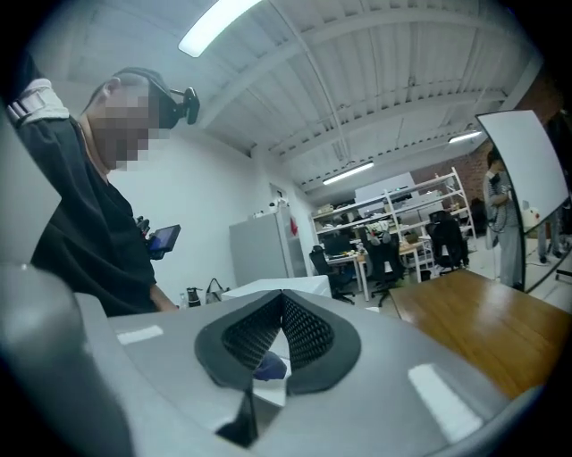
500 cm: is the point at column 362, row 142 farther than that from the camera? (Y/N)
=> N
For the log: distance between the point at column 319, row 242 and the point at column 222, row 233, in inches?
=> 106.7 in
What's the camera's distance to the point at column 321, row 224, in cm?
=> 350.0 cm
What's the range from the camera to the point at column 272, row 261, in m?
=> 1.057 m
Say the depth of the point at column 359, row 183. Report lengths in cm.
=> 329.4 cm
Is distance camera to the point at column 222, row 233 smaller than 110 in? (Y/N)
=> Y
